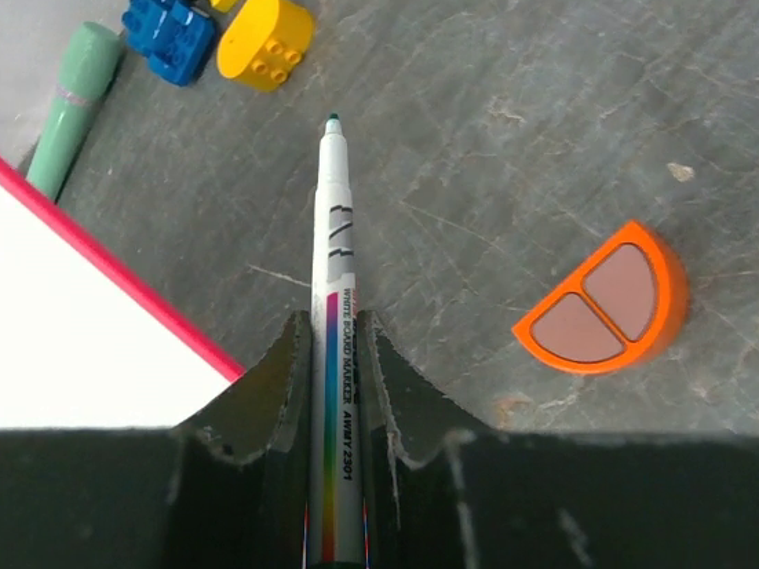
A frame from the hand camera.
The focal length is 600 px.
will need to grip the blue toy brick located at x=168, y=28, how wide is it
approximately 5.5 cm

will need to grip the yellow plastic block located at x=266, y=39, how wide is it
approximately 5.0 cm

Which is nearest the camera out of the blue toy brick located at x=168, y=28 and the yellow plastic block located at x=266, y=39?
the yellow plastic block

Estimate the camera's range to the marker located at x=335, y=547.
approximately 9.4 cm

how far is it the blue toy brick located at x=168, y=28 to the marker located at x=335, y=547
approximately 43.7 cm

